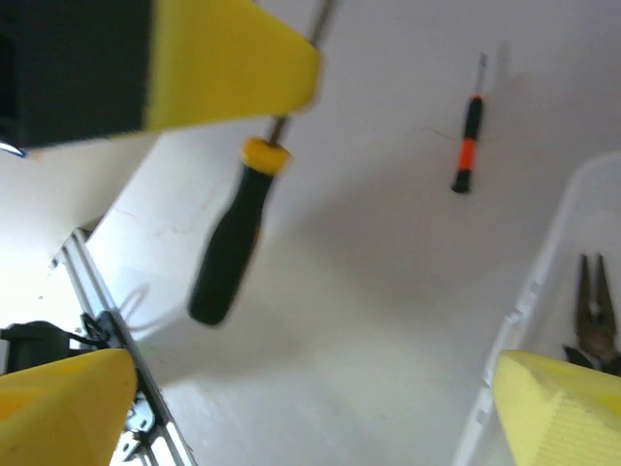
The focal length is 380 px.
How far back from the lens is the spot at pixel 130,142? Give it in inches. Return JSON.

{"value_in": 25.9}

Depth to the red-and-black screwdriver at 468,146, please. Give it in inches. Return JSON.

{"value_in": 13.2}

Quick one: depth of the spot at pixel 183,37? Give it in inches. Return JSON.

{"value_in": 3.0}

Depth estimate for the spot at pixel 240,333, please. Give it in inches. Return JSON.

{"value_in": 16.2}

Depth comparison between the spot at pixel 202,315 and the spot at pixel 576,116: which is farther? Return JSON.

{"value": "spot at pixel 576,116"}

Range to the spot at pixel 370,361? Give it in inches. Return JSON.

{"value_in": 12.9}

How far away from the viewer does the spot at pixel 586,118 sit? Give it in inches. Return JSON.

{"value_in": 11.8}

